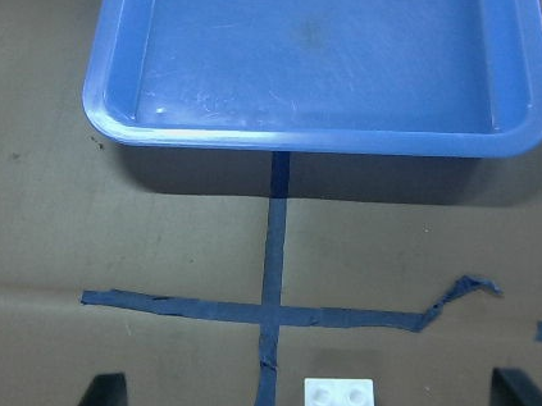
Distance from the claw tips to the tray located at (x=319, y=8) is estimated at 28.7 cm.
